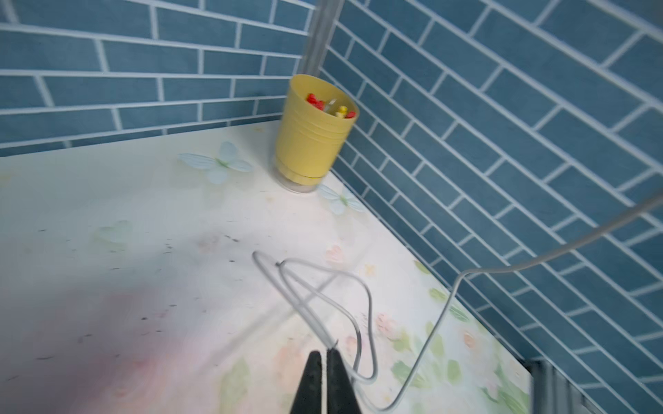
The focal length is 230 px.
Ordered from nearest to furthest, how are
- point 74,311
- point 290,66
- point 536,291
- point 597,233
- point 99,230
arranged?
1. point 74,311
2. point 99,230
3. point 597,233
4. point 536,291
5. point 290,66

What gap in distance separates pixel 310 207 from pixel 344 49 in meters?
0.302

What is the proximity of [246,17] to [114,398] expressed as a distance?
494 millimetres

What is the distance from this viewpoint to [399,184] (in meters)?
0.484

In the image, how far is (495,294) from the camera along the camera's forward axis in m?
0.452

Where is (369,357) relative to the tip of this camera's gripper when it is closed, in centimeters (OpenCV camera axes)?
(6.1, 12.0, 21.6)

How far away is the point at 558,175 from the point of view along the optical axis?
0.336 meters

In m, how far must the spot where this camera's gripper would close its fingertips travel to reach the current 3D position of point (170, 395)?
0.209

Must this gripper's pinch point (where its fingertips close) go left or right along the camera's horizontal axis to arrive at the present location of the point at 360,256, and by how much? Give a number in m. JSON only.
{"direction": "right", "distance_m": 0.064}

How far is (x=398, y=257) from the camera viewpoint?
45.5cm

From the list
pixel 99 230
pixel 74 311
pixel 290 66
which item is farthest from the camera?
pixel 290 66

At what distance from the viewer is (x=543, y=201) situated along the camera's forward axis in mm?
357

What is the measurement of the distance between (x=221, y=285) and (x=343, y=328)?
168mm

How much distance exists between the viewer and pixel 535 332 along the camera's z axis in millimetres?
434

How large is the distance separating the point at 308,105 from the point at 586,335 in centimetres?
57.0

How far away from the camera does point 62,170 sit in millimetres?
290

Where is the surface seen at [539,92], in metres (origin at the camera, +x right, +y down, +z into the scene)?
(0.294, -0.166, 0.317)

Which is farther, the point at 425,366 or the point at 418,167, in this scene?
the point at 418,167

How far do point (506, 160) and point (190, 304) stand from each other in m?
0.484

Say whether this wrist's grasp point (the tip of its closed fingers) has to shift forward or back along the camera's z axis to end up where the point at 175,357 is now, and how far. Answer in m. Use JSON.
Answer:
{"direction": "forward", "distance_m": 0.135}

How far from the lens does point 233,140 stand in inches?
17.65

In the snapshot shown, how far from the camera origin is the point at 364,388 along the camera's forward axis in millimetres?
286

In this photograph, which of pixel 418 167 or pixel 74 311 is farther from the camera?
pixel 418 167

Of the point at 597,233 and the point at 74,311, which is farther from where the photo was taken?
the point at 597,233

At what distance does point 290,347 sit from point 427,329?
23.7 centimetres

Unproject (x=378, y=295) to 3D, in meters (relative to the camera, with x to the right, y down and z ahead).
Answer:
(0.089, 0.113, 0.380)

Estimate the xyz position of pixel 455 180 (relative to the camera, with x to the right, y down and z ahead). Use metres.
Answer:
(0.237, -0.069, 0.418)
